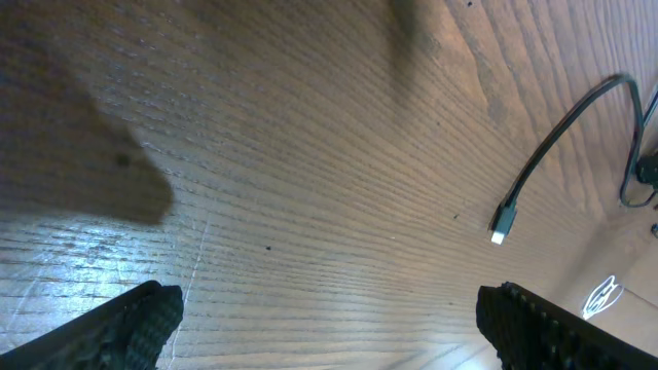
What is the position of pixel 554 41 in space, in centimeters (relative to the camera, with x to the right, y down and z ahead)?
(12.7, -8.2, 18.8)

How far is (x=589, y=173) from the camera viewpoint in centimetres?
32.6

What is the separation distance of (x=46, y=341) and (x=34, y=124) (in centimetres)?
5.1

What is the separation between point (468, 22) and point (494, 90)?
47mm

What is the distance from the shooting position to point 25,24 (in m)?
0.072

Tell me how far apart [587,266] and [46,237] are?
26.19 inches

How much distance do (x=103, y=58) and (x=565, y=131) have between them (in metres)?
0.290

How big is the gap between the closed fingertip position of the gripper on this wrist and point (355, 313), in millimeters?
115

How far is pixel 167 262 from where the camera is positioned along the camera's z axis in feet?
0.380

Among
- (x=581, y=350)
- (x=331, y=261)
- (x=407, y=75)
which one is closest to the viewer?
(x=581, y=350)

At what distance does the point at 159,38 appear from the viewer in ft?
0.282

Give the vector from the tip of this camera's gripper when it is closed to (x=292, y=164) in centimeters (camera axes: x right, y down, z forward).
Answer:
(-1.4, -4.1, 3.2)

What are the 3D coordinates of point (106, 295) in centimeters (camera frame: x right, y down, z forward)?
(-7.4, 3.6, 10.9)

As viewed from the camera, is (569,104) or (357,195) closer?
(357,195)

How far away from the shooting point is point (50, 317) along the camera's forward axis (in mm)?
102

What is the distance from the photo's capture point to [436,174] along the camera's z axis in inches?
7.14

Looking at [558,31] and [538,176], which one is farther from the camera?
[538,176]

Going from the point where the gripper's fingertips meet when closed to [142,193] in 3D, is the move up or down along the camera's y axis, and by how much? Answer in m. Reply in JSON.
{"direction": "up", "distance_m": 0.031}

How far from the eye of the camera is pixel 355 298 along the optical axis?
0.193 metres

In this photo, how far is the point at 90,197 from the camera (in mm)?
94

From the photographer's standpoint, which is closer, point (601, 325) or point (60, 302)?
point (60, 302)

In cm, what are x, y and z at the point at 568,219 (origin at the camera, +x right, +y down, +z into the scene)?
(25.3, 3.6, 35.3)

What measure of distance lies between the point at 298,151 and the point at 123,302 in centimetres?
7.3

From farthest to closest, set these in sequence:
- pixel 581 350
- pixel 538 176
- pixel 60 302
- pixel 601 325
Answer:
pixel 601 325, pixel 538 176, pixel 60 302, pixel 581 350

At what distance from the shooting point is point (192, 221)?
114mm

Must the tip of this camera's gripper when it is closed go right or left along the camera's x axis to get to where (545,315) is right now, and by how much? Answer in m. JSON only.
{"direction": "right", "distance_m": 0.047}

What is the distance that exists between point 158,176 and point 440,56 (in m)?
0.121
